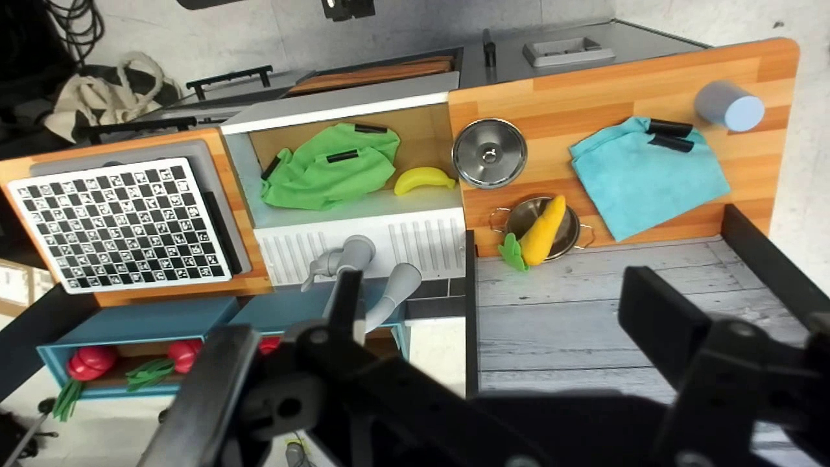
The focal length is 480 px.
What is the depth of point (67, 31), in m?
1.22
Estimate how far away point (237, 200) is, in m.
0.72
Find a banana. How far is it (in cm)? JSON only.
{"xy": [422, 176], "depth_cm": 74.8}
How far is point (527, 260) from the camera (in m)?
0.61
